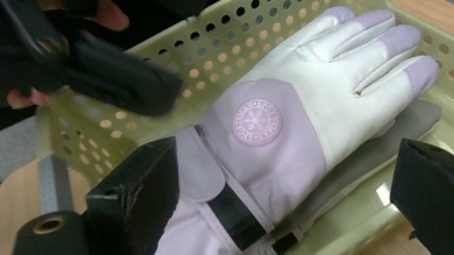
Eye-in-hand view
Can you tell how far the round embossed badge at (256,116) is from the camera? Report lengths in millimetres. 177 millimetres
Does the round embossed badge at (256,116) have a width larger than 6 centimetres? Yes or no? no
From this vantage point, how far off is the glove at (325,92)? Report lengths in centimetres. 17.8 centimetres
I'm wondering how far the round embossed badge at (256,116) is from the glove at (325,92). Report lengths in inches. 1.7 inches
